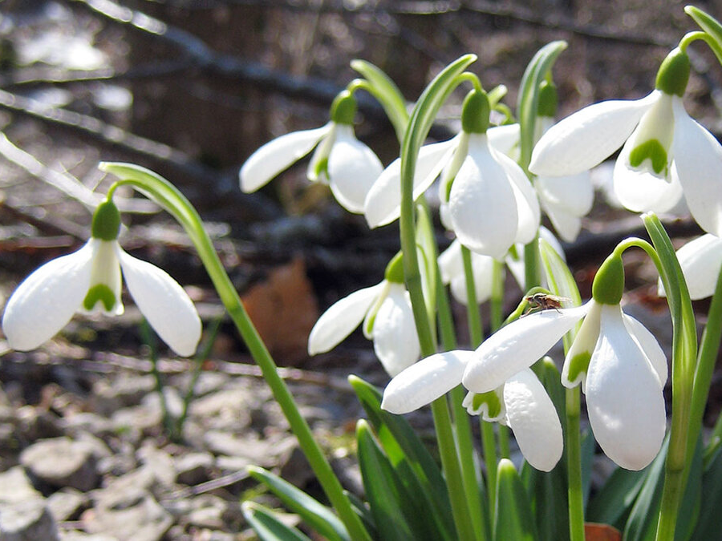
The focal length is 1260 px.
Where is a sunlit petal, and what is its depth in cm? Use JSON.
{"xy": [624, 396], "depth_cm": 16.7}
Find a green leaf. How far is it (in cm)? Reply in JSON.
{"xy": [409, 460], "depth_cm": 22.6}
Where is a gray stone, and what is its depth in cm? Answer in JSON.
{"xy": [62, 463], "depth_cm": 27.6}
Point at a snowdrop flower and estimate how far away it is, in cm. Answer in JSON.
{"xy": [651, 153], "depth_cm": 19.0}
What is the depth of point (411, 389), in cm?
17.6
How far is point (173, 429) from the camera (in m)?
0.298
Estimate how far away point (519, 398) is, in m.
0.180
